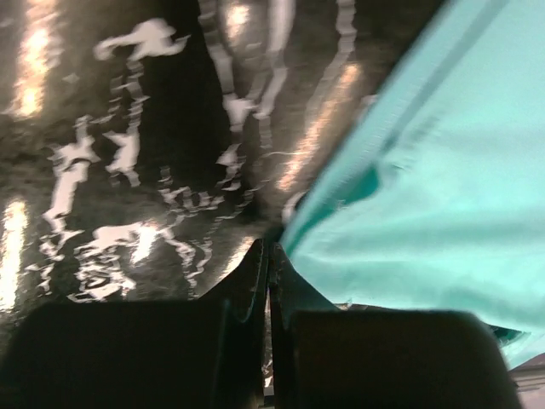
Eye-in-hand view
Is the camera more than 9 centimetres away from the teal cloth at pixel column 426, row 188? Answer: yes
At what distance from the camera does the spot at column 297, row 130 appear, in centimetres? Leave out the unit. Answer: 12.9
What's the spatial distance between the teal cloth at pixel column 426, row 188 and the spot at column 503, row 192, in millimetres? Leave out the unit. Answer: 55
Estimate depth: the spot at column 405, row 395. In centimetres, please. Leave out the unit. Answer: 2.9
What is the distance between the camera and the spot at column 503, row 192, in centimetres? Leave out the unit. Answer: 18.1
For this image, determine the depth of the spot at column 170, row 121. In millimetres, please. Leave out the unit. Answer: 113
